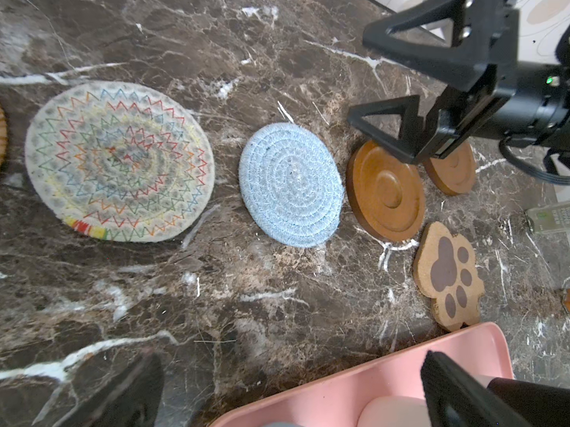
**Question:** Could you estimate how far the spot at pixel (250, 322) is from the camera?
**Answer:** 199 millimetres

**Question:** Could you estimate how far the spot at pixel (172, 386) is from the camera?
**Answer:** 169 millimetres

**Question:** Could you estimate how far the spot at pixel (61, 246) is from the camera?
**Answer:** 160 millimetres

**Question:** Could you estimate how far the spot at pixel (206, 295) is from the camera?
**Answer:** 190 millimetres

